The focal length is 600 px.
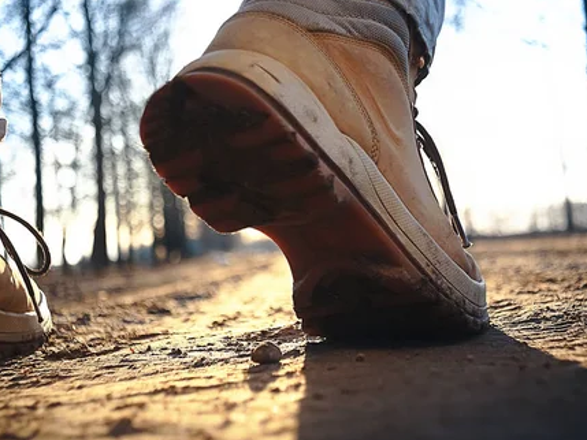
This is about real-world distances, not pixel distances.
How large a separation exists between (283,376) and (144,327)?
1.20m

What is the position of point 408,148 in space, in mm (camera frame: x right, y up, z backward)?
(240, 150, -1257)

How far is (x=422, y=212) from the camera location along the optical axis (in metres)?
1.19

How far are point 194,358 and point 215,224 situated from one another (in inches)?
11.3

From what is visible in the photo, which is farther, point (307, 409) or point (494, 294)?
point (494, 294)

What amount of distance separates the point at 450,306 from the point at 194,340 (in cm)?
68

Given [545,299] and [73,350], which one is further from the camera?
[545,299]

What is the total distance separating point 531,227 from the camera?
33952 millimetres

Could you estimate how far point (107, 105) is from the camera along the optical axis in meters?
13.5

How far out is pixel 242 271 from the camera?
8137mm

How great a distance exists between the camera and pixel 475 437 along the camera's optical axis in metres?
0.56

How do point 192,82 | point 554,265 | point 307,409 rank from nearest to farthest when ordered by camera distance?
point 307,409
point 192,82
point 554,265

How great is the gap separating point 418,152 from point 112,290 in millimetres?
4881

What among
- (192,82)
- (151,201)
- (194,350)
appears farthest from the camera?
(151,201)

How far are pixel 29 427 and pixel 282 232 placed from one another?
53cm

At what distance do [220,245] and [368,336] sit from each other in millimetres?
37678

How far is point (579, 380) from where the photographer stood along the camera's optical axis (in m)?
0.74

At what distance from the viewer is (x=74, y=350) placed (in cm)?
140

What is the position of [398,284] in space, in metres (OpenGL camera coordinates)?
(0.18, -0.11, -1.05)

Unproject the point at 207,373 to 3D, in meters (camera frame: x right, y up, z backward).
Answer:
(-0.14, -0.25, -0.98)

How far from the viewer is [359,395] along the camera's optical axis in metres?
0.74

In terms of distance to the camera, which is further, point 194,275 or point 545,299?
point 194,275

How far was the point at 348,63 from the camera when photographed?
3.84 ft
